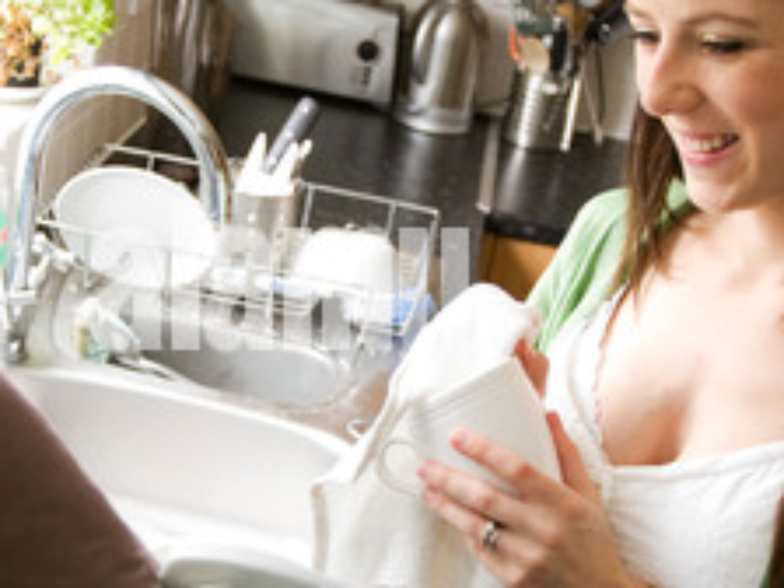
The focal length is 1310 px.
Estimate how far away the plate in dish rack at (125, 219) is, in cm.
163.0
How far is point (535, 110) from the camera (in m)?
2.748
